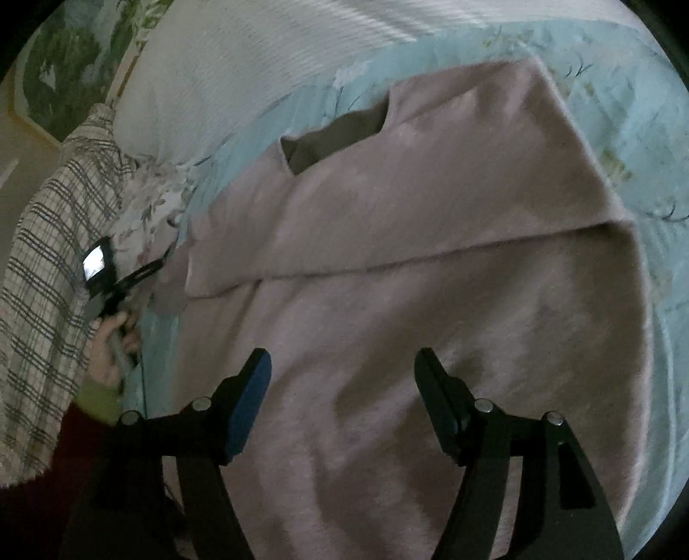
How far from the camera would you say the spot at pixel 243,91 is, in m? 0.384 m or so.
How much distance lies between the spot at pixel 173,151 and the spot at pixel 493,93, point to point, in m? I get 0.704 m.
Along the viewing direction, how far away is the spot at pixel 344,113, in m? About 0.290 m from the camera.
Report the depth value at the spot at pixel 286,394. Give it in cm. Approximately 18.3 cm.
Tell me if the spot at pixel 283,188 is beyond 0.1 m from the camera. yes
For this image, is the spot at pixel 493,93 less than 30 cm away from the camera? yes
